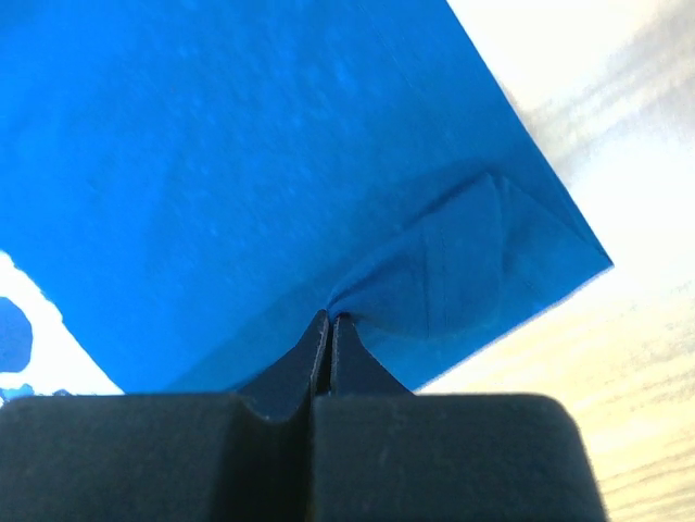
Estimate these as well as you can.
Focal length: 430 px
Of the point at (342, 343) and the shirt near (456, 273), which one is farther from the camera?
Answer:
The shirt near (456, 273).
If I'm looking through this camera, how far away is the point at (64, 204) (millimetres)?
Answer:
224 millimeters.
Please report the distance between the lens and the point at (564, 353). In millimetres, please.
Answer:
184 millimeters.
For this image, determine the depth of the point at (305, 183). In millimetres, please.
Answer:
187 millimeters.
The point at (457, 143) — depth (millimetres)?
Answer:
166 millimeters.
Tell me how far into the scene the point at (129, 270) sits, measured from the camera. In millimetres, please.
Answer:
228 millimeters.
